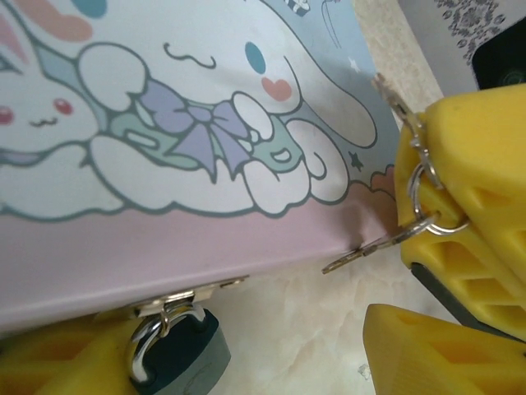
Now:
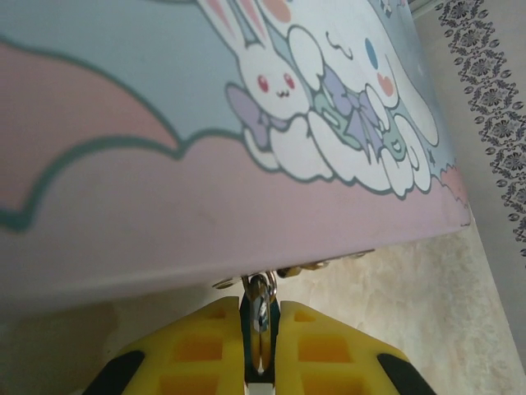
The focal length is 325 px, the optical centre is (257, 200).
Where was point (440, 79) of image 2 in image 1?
[431, 37]
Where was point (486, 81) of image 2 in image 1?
[479, 31]
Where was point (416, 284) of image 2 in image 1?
hidden
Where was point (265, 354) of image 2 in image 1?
moved
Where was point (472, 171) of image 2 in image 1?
hidden
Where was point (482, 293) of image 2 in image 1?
hidden
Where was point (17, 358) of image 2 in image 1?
out of view
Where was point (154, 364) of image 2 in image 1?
on the gripper
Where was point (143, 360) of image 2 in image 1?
on the gripper
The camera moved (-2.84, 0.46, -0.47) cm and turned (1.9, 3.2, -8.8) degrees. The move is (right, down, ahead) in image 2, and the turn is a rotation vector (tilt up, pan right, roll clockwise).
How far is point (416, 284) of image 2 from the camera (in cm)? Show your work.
Match in image 1: hidden, so can't triangulate
Depth by eye ≈ 26.0 cm
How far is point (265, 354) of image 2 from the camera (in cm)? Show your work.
Match in image 1: it moved, so can't triangulate
Depth by eye ≈ 7.3 cm
